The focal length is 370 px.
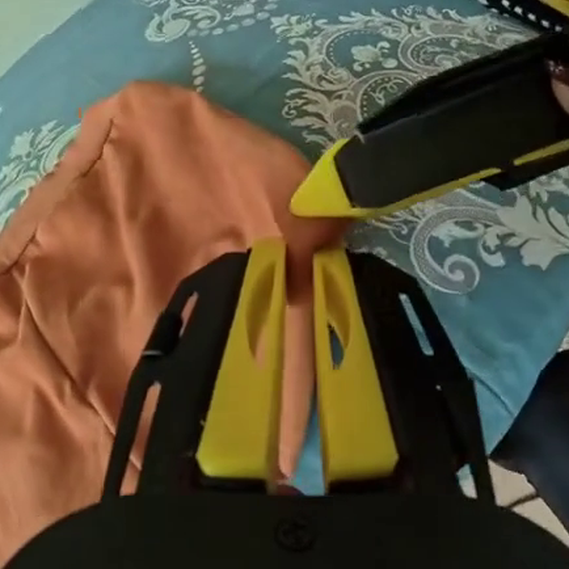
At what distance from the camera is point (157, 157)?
39.8 cm

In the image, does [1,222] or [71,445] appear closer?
[71,445]

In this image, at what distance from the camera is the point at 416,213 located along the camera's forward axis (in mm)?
345

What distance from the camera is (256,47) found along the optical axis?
19.18 inches

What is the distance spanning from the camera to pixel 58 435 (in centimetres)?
30.1

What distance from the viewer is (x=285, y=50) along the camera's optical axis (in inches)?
18.58

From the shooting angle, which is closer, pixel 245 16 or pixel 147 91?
pixel 147 91

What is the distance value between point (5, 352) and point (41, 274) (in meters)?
0.102

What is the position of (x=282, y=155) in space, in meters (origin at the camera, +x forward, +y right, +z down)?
(0.345, -0.002, -0.126)

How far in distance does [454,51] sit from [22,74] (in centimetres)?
86.9

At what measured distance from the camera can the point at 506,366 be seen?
297 millimetres

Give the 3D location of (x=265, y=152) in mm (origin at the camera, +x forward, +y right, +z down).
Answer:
(351, -19, -131)

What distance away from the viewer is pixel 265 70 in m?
0.465

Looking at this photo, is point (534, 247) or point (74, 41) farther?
point (74, 41)

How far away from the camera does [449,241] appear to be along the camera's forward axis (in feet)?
1.100

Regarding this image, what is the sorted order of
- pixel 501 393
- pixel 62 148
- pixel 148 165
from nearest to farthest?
pixel 501 393 → pixel 148 165 → pixel 62 148

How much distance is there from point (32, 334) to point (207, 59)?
0.461 metres

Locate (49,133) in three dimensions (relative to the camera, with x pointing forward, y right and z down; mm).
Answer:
(525, -410, -252)

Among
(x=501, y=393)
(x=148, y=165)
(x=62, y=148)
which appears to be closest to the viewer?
(x=501, y=393)

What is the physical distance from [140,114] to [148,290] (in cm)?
24.1

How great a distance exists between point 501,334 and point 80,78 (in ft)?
2.525

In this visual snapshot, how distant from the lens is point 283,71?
0.457 metres

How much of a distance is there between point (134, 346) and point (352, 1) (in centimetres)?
60.1
